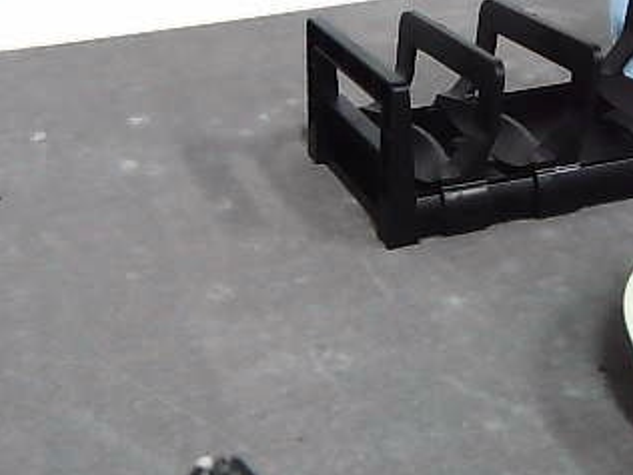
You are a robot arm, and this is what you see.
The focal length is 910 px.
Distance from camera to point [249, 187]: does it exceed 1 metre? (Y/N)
N
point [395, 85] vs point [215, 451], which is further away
point [395, 85]
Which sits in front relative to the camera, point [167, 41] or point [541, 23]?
point [541, 23]
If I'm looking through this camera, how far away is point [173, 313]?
about 0.385 metres
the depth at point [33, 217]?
about 0.467 metres
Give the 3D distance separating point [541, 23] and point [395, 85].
about 0.114 metres
